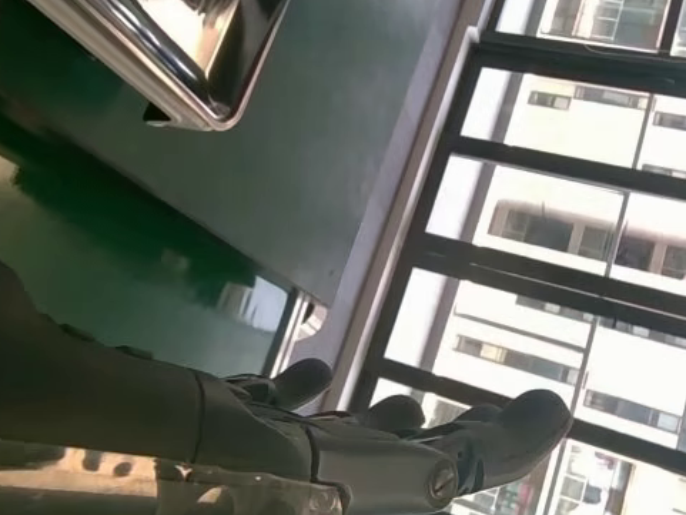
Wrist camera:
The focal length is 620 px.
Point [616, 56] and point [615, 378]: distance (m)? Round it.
Approx. 1.4 metres.
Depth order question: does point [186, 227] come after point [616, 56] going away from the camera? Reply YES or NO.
NO.
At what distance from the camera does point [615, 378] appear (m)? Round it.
Approx. 2.5 metres.
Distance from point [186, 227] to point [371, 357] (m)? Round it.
Approx. 2.4 metres.
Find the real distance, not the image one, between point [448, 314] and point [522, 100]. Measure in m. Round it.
Approx. 1.1 metres.
